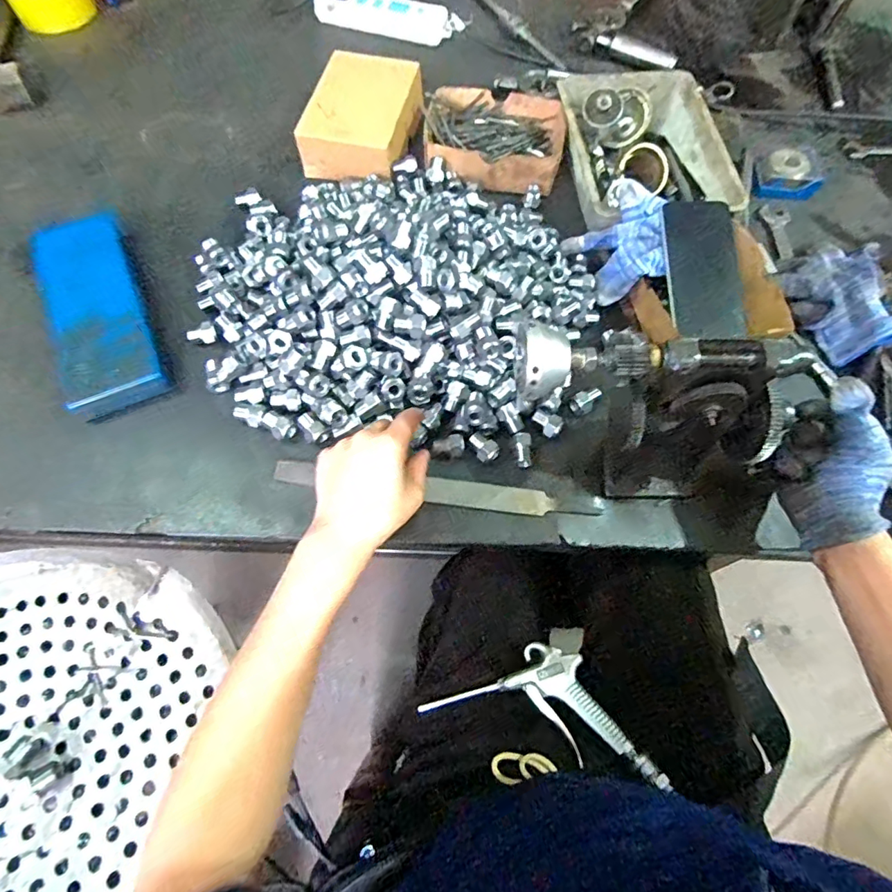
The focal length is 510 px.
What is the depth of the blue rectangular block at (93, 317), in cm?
53.0
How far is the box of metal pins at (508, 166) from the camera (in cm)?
64.8
